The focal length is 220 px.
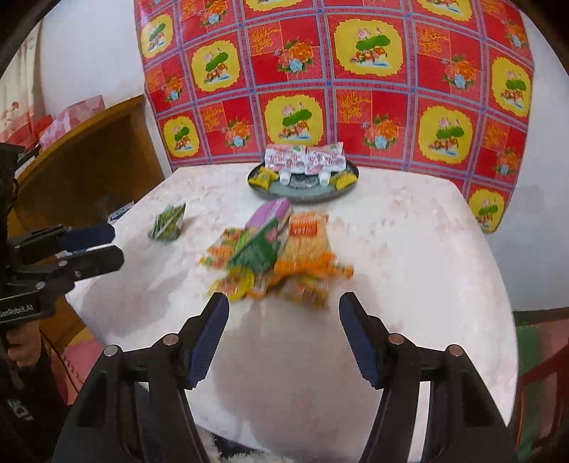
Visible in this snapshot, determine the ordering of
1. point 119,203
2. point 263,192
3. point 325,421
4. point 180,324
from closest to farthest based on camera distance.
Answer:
point 325,421 < point 180,324 < point 263,192 < point 119,203

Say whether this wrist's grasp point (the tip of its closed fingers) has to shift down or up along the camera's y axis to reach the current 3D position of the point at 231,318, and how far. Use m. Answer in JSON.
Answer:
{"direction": "down", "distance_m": 0.032}

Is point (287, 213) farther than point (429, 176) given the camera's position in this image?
No

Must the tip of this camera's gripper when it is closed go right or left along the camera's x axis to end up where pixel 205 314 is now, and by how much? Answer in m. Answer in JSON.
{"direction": "left", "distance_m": 0.040}

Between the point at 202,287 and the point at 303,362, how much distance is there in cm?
12.4

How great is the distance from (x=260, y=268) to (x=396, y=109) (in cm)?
34.6

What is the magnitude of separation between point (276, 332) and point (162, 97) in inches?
22.12

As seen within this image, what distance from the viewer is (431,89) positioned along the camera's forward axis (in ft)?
0.791

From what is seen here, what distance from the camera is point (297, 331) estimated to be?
16.3 cm

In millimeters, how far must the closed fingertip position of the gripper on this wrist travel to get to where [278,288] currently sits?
68

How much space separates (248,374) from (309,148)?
35.1 centimetres

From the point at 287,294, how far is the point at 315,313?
0.096ft

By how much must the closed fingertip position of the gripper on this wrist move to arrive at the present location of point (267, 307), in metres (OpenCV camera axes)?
(-0.017, 0.023, 0.053)

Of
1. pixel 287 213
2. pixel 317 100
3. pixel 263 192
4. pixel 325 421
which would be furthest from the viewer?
pixel 317 100

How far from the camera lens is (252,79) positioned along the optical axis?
13.04 inches

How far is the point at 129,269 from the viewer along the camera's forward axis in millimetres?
238

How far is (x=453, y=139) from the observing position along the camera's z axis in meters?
0.282

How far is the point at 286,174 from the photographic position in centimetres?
33.4

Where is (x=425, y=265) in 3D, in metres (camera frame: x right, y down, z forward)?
(0.141, 0.027, 0.187)

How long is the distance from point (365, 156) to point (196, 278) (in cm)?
35.6

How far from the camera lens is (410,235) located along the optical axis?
0.222 m

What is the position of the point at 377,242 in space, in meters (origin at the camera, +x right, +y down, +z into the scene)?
(0.100, 0.004, 0.223)

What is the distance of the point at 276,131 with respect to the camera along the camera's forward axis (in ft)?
1.307

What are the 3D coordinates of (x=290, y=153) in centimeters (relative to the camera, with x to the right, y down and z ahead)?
(0.9, -14.7, 35.6)

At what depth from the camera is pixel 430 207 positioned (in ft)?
0.832

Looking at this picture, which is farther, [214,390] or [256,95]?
[256,95]

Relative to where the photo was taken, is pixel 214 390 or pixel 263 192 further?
pixel 263 192
